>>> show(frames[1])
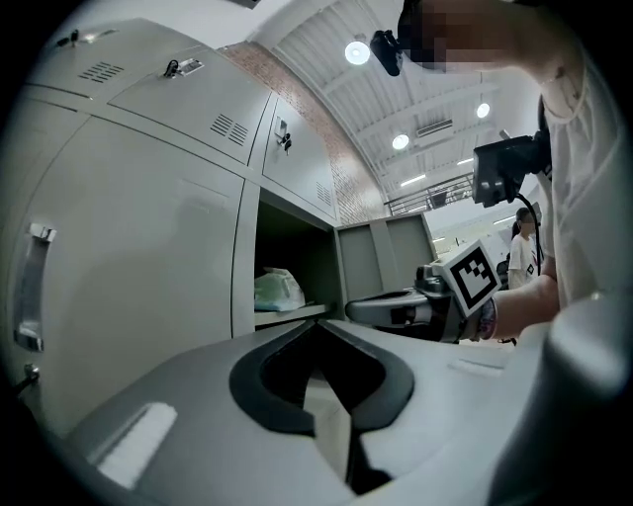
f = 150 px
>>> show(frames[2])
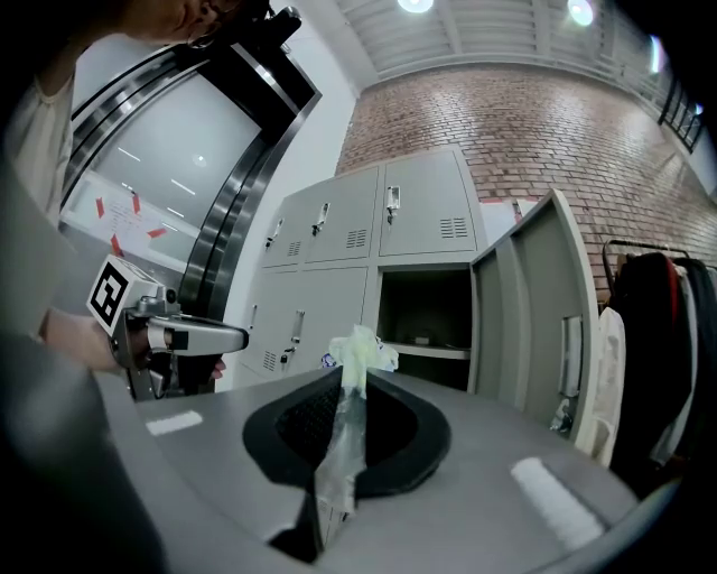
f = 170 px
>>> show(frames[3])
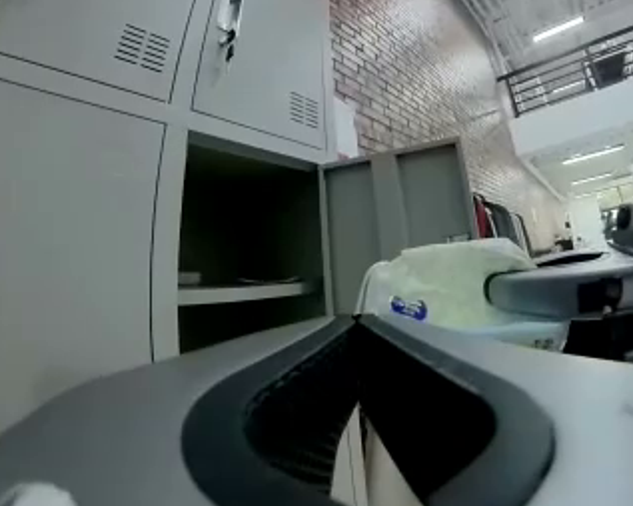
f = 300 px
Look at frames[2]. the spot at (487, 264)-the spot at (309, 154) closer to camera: spot at (487, 264)
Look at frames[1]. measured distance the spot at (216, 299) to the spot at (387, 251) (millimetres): 370
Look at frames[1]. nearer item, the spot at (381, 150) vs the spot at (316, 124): spot at (316, 124)
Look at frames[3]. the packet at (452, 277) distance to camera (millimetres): 206
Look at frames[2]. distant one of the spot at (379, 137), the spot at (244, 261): spot at (379, 137)
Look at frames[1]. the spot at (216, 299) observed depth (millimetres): 143
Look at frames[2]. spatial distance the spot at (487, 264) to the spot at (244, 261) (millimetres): 903
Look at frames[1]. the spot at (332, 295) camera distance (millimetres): 407
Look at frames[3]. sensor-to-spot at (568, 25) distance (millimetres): 2828
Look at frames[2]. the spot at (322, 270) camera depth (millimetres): 563
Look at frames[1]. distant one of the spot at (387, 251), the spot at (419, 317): spot at (387, 251)
